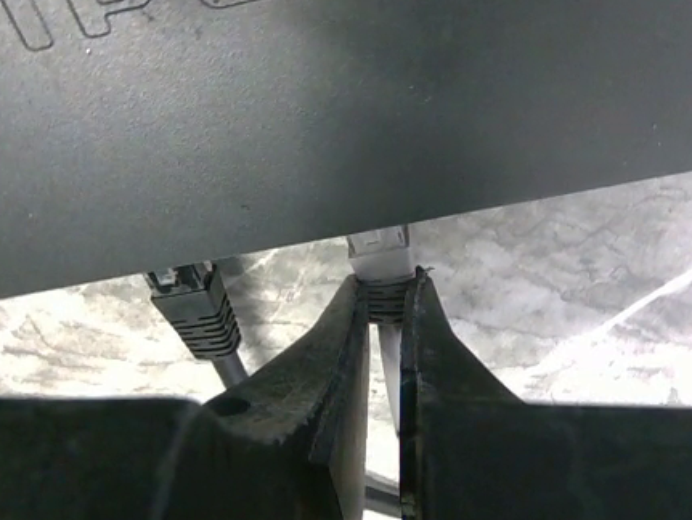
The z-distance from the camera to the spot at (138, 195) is 0.116 m.
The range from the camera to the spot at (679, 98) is 0.099 m.
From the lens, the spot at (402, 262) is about 0.137 m away.
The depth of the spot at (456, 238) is 0.147 m.
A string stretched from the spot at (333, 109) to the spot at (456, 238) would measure 0.054 m.
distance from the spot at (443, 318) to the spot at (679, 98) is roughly 0.055 m
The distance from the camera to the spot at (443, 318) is 0.111 m.
